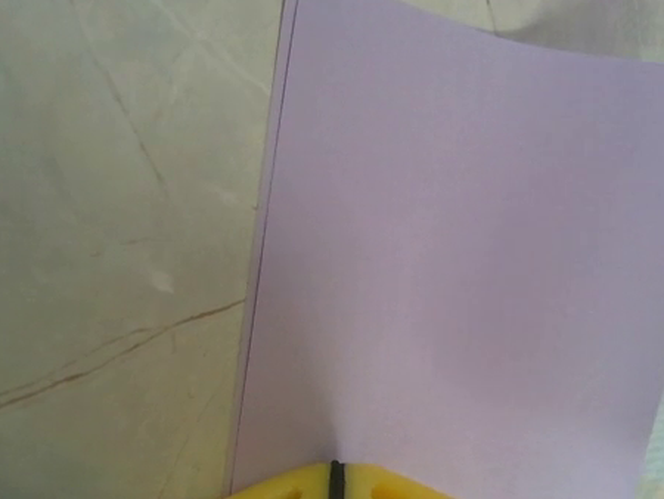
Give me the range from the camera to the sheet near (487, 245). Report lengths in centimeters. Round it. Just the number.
10
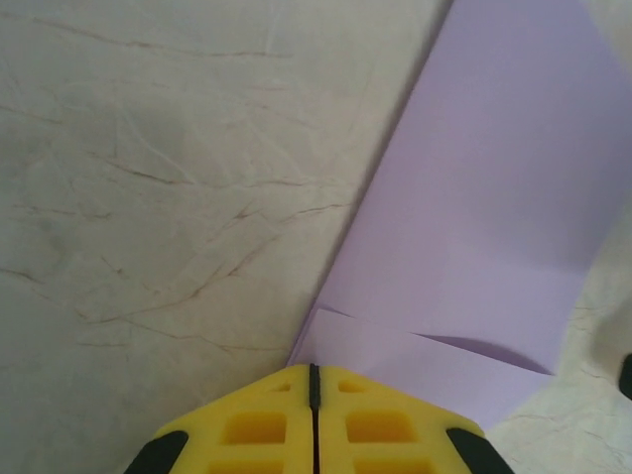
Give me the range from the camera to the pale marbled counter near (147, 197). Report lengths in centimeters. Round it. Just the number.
7
